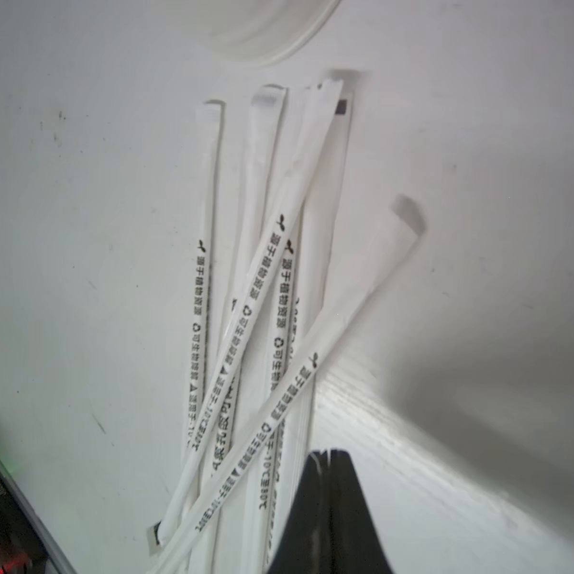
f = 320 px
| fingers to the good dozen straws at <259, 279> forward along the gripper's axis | 56 mm. |
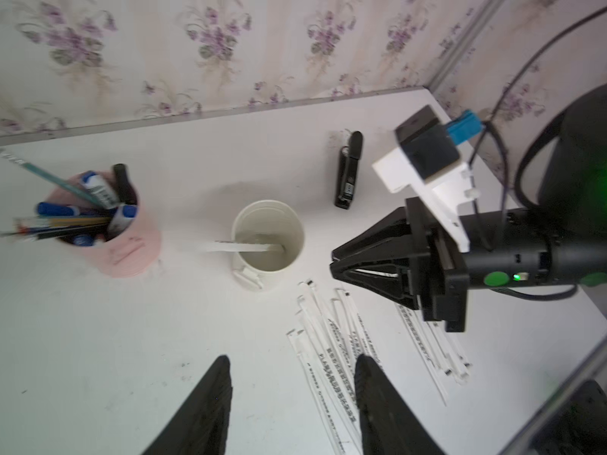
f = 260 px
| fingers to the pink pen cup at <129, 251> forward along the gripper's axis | 200 mm. |
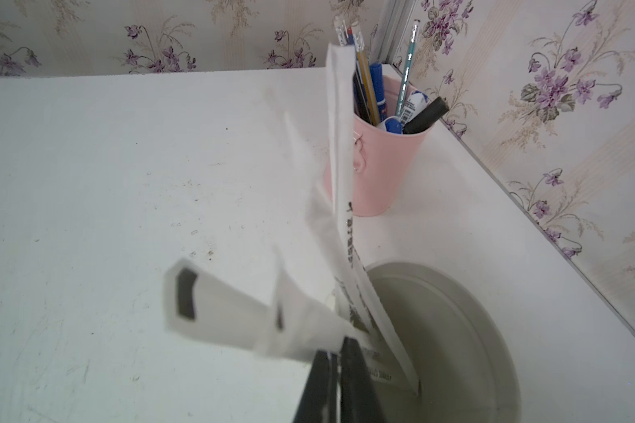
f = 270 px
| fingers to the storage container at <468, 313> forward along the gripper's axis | 53 mm. |
